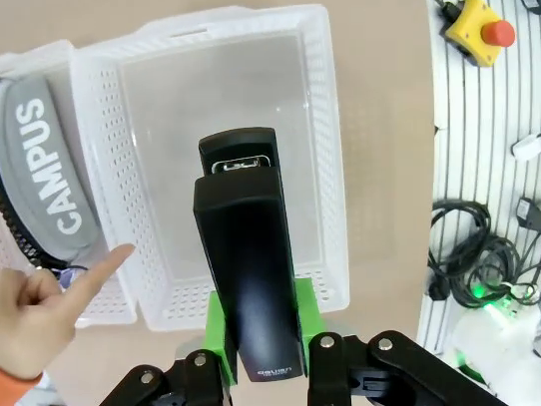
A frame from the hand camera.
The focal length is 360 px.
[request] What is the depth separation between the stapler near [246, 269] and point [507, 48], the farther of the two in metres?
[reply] Roughly 0.342 m farther from the camera.
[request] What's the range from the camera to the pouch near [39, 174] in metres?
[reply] I'd say 0.317 m.
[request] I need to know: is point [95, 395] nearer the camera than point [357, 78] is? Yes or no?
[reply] No.
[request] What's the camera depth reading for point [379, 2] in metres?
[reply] About 0.320 m from the camera.
